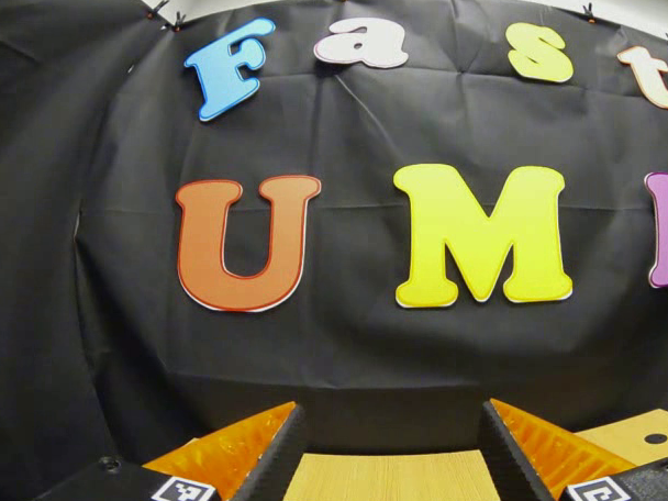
Estimate the camera's range to the spot at pixel (x=583, y=289). Round it. -> About 63 cm.
Let me know the depth of the spot at pixel (x=370, y=359). Round it. -> About 68 cm.
what depth is the spot at pixel (x=379, y=389) at
Round it. -> About 67 cm.
